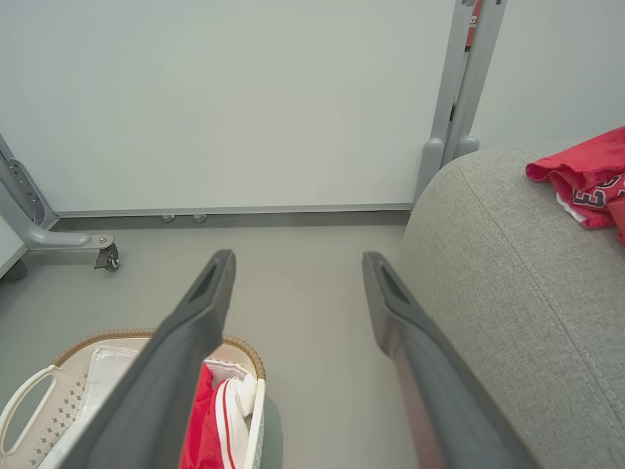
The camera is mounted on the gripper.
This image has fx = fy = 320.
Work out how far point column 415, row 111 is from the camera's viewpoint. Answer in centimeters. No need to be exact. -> 64 centimeters
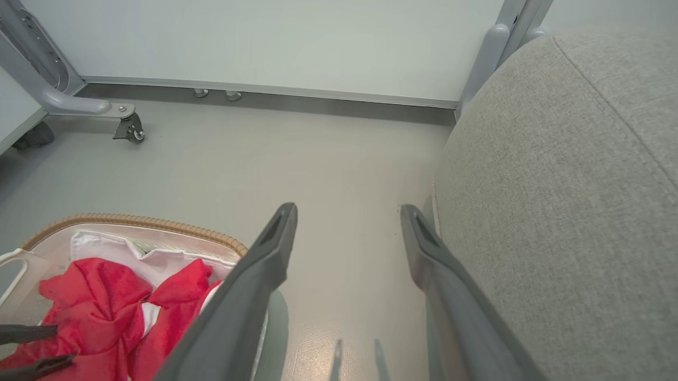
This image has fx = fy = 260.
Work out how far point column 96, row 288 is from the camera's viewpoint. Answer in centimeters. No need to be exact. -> 27 centimeters
